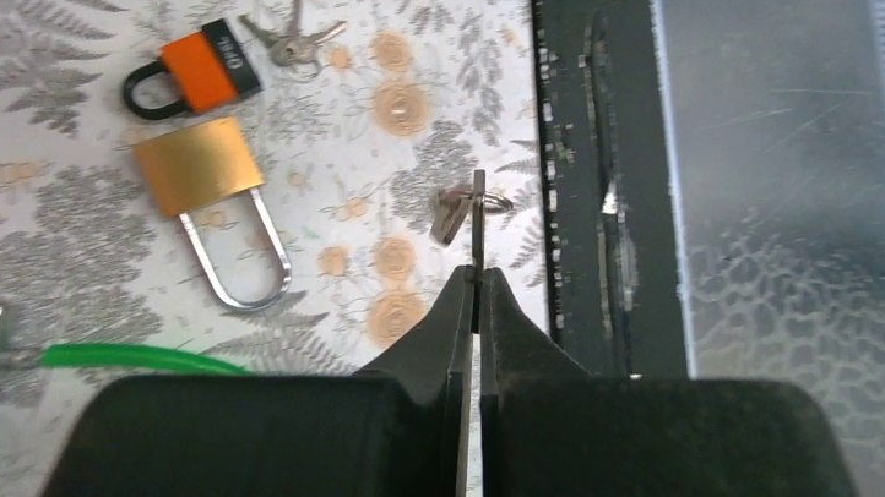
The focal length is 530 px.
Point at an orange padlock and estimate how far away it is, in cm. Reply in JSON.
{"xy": [204, 60], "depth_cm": 30.6}
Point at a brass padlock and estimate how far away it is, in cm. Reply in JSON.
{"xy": [196, 162], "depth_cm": 30.1}
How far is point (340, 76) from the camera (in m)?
0.359
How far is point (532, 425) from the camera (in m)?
0.035
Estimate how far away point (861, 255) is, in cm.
54.7
